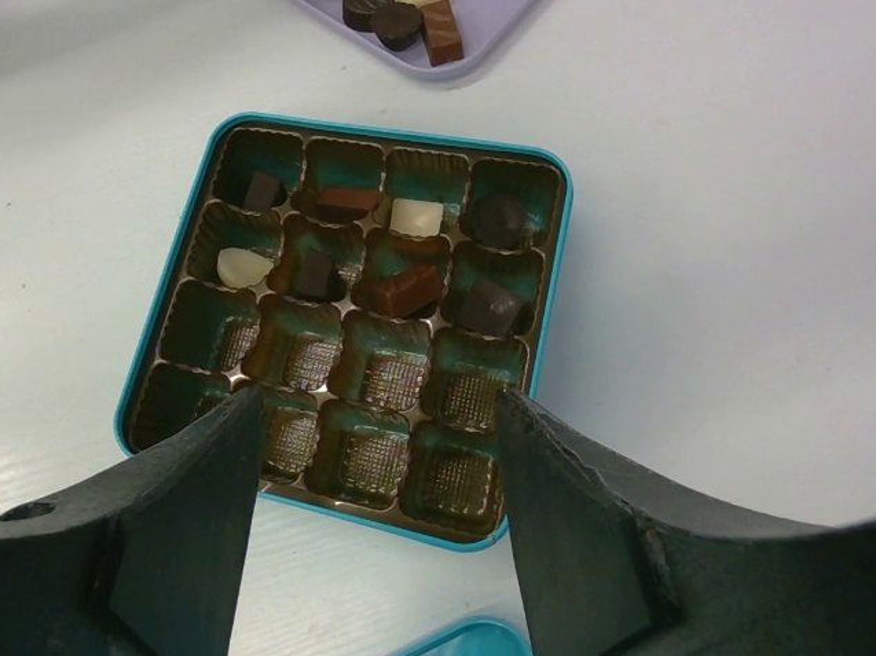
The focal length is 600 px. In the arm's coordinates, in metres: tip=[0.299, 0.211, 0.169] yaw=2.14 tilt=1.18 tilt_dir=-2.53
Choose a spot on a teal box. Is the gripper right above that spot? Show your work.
Teal box: at (380, 384)
Spot straight below the gripper: (414, 449)
Offset right in the image ≈ -0.018 m
Offset up in the image ≈ 0.035 m
Image right, in the arm's axes = (cos(yaw), sin(yaw)) = (cos(2.14), sin(2.14)) = (-0.539, 0.842)
Image up, in the arm's axes = (-sin(yaw), cos(yaw)) = (-0.842, -0.539)
Move = offset right × image right + offset up × image up = -0.018 × (-0.539, 0.842) + 0.035 × (-0.842, -0.539) = (-0.020, -0.034) m
New position = tip + move = (0.299, 0.211) + (-0.020, -0.034) = (0.279, 0.177) m
Distance to move = √((-0.020)² + (-0.034)²) = 0.039 m
Lined up (within 0.02 m)? 0.039 ≥ 0.02, so no
